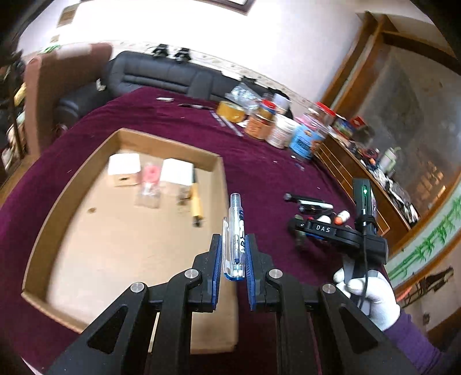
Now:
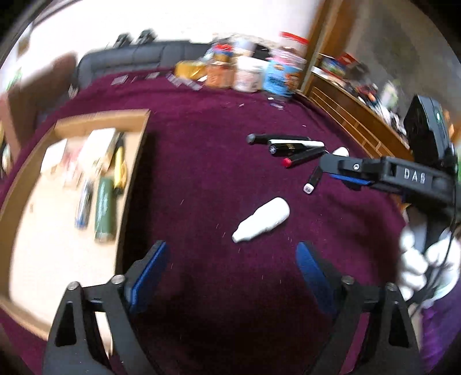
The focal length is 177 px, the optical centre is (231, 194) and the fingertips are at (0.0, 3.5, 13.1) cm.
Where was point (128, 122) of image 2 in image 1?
[201, 158]
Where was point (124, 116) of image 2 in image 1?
[198, 151]
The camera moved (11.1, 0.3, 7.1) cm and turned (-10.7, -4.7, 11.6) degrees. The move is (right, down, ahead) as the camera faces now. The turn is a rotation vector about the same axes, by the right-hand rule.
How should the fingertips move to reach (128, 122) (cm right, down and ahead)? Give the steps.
In image 1: (201, 158)
Lens distortion: too large to triangulate
Depth by eye: about 22.8 cm
Right of the camera: about -16.3 cm
Down from the camera: about -11.4 cm
From the fingertips = (right, down, depth) - fingertips = (-16.3, -11.4, 22.8) - (0.0, 3.5, 13.1) = (-16.3, -14.9, 9.7) cm
Between the fingers? no
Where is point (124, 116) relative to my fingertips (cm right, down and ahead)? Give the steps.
In image 1: (198, 151)
Lens distortion: too large to triangulate
Depth by eye: about 21.9 cm
Right of the camera: about -16.6 cm
Down from the camera: about -12.2 cm
From the fingertips = (right, down, depth) - fingertips = (-16.6, -12.2, 21.9) - (0.0, 3.5, 13.1) = (-16.6, -15.7, 8.8) cm
Between the fingers? no
